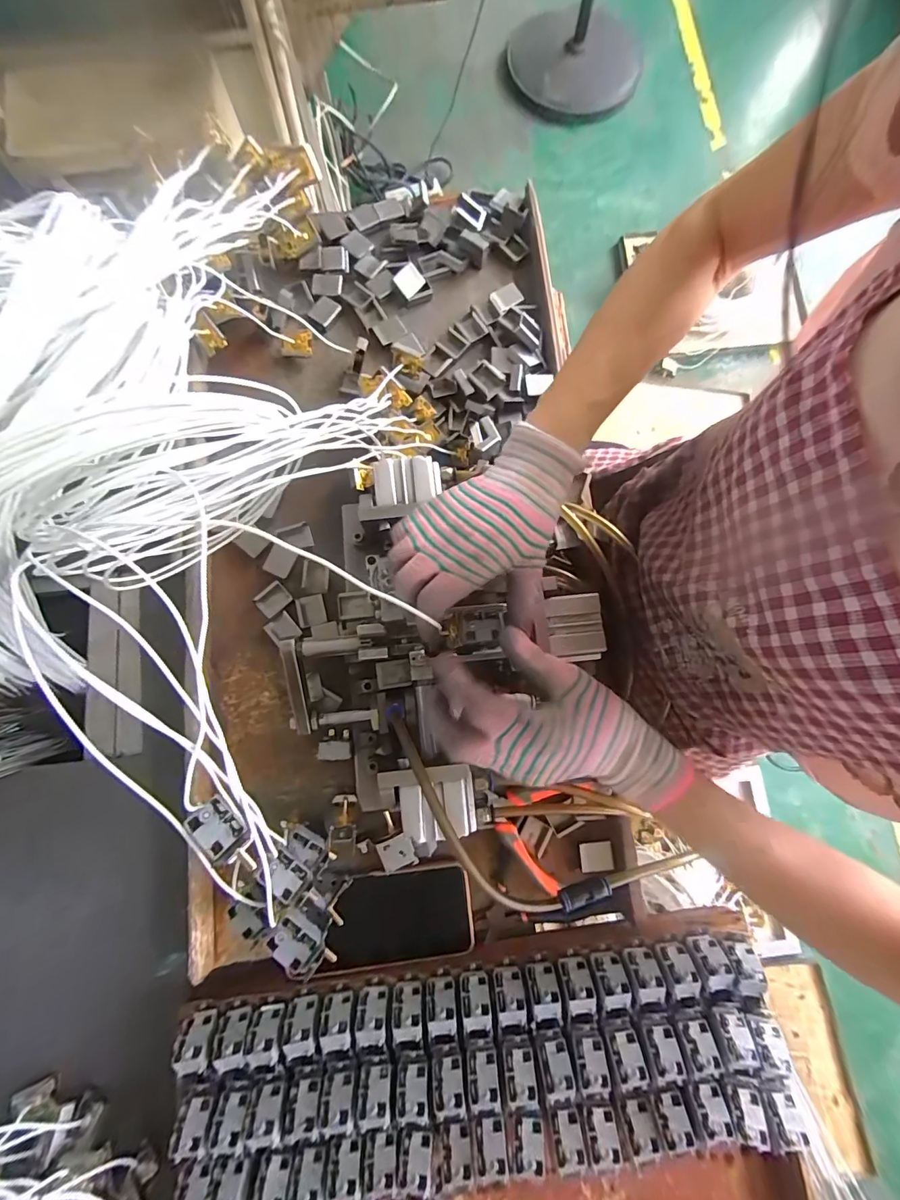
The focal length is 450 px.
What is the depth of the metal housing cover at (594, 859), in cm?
41.8
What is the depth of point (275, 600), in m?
0.445
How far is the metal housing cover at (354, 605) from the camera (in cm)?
43.6
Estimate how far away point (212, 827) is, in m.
0.269
